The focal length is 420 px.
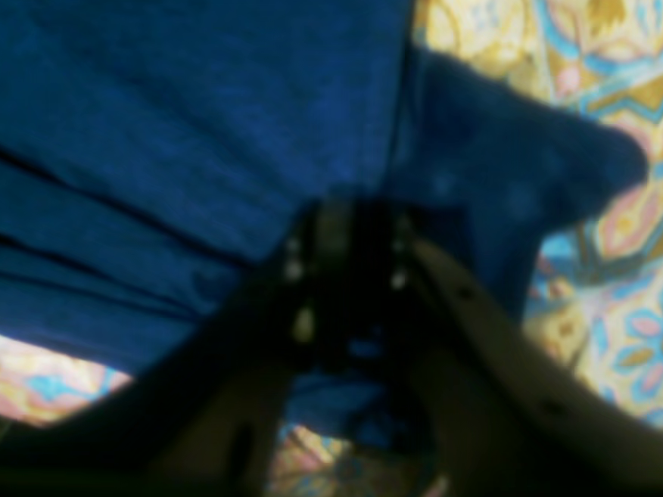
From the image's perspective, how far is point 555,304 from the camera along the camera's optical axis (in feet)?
0.627

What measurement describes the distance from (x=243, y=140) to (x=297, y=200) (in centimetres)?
2.8

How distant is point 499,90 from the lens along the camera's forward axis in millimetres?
157

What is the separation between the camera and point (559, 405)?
2.12 inches

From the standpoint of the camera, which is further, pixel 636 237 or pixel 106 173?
pixel 636 237

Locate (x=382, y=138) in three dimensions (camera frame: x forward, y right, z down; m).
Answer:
(0.150, 0.019, -0.040)

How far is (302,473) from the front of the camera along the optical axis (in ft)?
0.693

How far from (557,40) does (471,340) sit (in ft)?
0.493

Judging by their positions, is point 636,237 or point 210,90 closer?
point 210,90

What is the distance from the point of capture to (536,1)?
0.156 meters

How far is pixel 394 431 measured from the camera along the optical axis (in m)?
0.185

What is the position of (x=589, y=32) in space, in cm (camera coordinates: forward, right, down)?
(16.0, 10.3, -8.7)

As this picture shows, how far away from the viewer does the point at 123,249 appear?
6.27 inches

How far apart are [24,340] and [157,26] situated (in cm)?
13.3

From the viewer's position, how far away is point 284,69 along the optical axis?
0.142 metres

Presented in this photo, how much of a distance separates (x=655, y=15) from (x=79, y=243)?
242 millimetres

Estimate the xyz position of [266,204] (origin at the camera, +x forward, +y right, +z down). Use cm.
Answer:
(15.7, -2.4, -1.6)

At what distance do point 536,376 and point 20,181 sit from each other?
0.172 meters

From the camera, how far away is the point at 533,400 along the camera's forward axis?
0.055m

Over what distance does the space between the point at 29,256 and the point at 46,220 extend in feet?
0.051

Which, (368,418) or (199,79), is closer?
(199,79)
